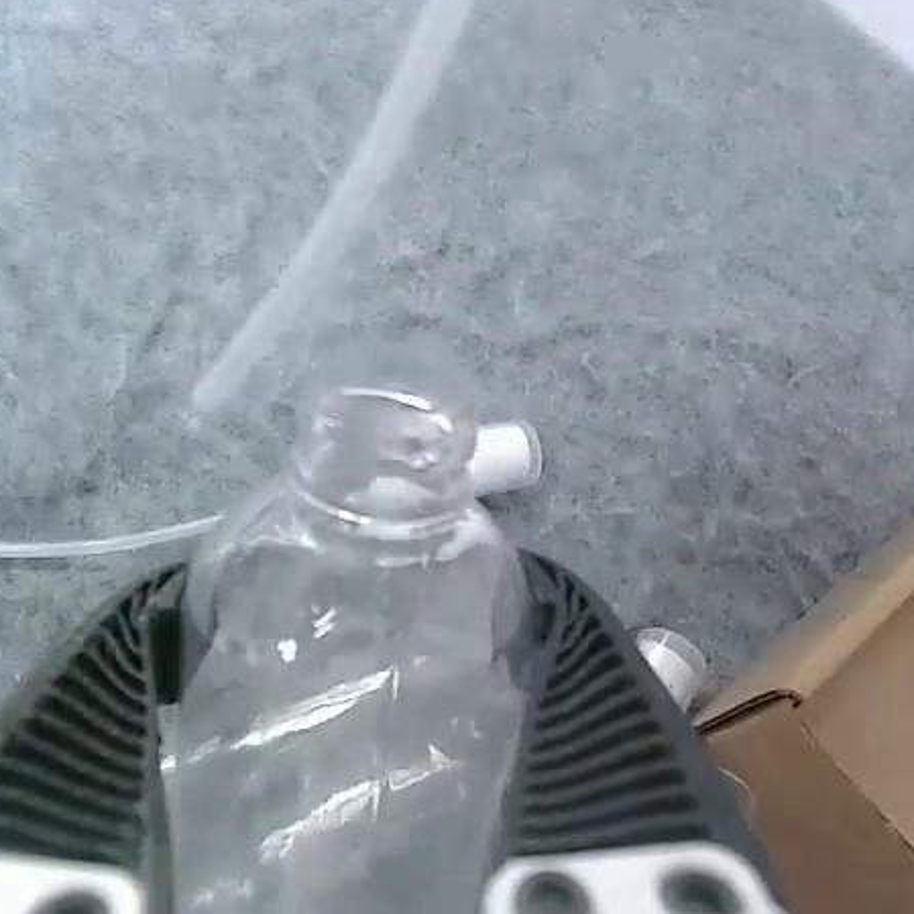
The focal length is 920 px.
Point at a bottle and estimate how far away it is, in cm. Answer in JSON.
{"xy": [361, 615], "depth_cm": 12.2}
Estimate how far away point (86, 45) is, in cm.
29.6
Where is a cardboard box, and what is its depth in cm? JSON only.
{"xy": [876, 733], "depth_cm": 25.0}
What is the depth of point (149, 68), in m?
0.296
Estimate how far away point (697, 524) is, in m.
0.258
